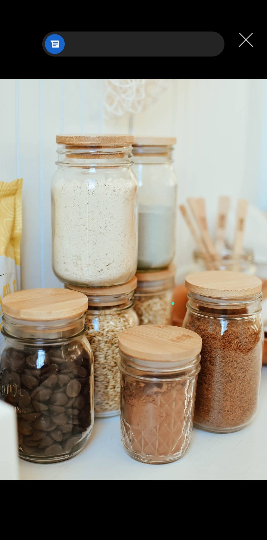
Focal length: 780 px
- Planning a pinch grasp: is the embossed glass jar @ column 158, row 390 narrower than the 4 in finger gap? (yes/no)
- Yes
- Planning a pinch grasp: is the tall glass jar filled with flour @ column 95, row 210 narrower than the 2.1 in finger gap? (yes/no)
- No
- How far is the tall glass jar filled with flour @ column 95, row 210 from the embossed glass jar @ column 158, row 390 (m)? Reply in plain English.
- The estimated distance from the embossed glass jar @ column 158, row 390 to the tall glass jar filled with flour @ column 95, row 210 is 0.178 m.
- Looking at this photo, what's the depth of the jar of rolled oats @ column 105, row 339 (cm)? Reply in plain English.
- From where the picture was taken, the jar of rolled oats @ column 105, row 339 is about 77.4 cm away.
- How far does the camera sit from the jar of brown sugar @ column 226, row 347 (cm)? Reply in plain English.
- Along the camera's viewing axis, the jar of brown sugar @ column 226, row 347 is 74.4 cm out.
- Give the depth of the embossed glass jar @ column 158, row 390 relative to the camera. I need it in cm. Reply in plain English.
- In camera coordinates, the embossed glass jar @ column 158, row 390 has a depth of 69.4 cm.
